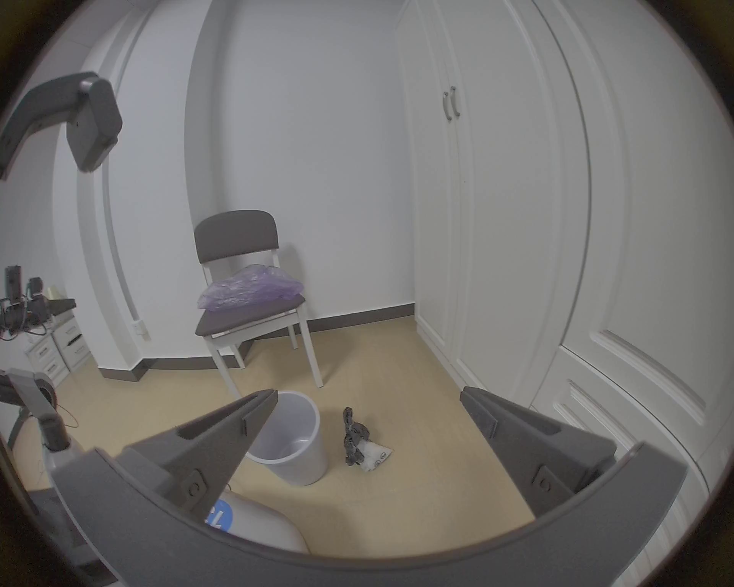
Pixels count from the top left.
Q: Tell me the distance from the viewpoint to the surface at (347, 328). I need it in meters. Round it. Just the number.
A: 1.29
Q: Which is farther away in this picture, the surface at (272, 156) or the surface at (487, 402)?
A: surface at (272, 156)
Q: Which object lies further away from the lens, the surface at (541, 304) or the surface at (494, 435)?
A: surface at (541, 304)
